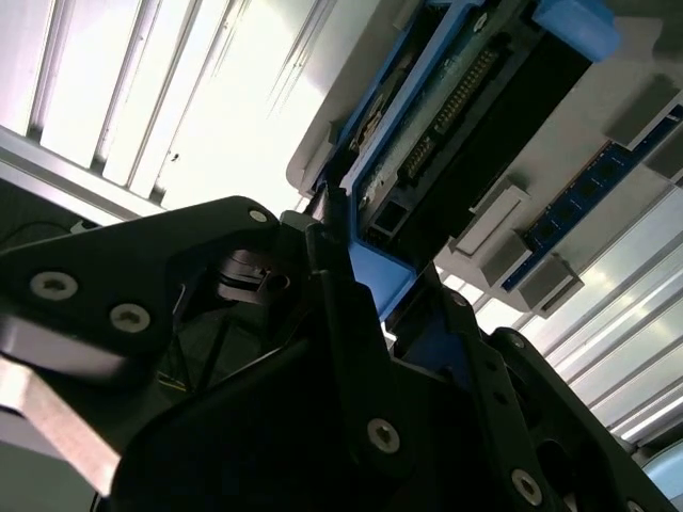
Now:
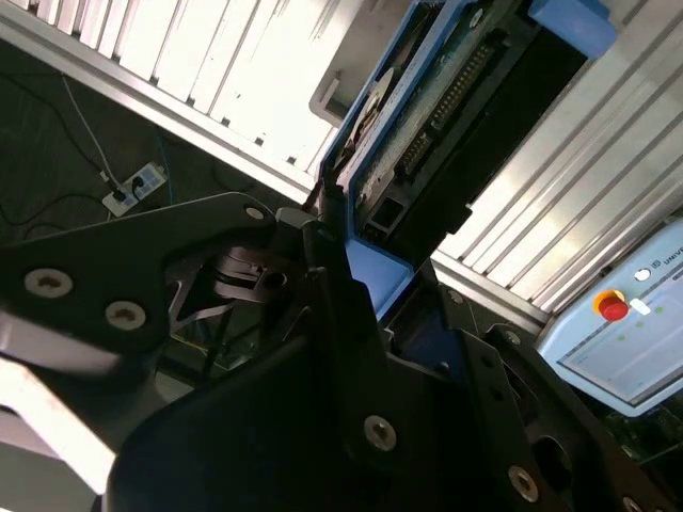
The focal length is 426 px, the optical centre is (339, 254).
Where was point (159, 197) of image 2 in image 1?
hidden
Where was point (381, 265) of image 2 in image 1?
moved
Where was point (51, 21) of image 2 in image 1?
out of view
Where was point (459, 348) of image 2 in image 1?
on the gripper
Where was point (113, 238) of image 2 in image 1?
on the gripper
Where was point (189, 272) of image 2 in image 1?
on the gripper
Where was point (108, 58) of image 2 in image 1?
out of view
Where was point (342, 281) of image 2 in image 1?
on the gripper
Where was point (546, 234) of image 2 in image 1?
[644, 349]
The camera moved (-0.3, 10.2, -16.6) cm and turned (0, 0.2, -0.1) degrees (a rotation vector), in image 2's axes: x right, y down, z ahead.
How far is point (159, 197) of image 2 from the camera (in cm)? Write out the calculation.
Match in image 1: hidden, so can't triangulate
Depth ≈ 136.9 cm
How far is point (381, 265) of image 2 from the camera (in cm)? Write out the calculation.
Match in image 1: it moved, so can't triangulate
Depth ≈ 11.6 cm
